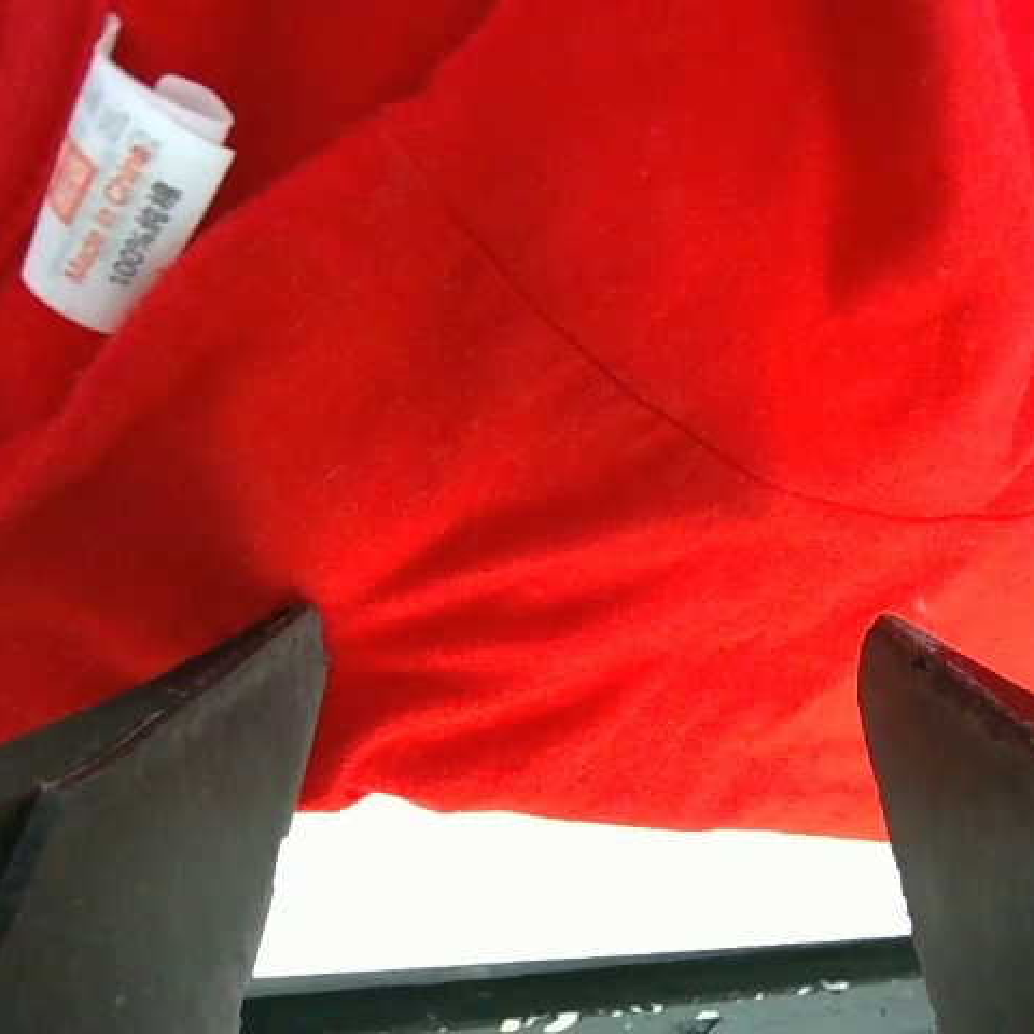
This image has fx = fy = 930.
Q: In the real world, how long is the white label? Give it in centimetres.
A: About 3.2 centimeters
